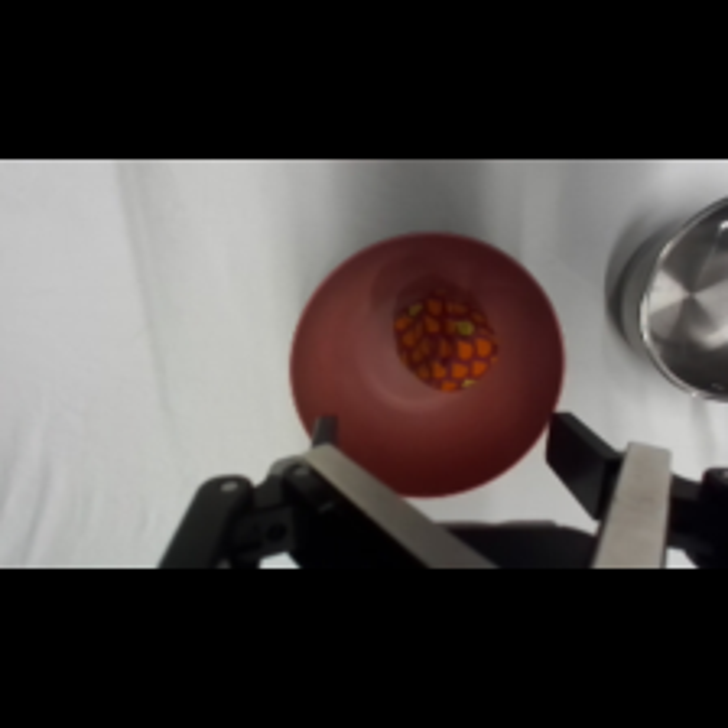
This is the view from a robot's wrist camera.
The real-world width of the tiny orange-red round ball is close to 6.5 centimetres.
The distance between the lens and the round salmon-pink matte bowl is 30.5 centimetres.
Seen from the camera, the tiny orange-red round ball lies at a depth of 29.5 centimetres.
